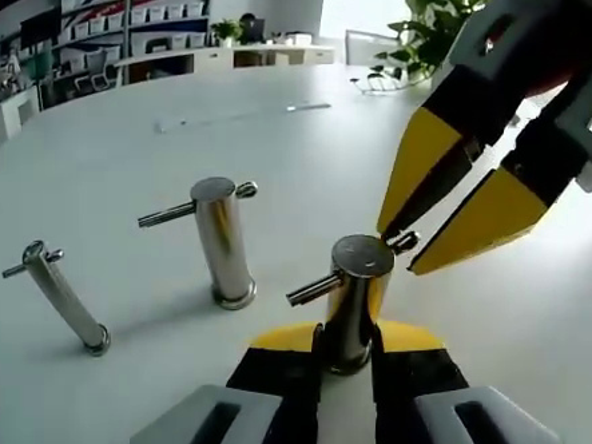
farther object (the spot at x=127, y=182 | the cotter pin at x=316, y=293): the spot at x=127, y=182
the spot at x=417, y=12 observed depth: 58.0cm
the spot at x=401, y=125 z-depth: 40.4cm
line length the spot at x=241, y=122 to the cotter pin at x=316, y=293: 34.6cm
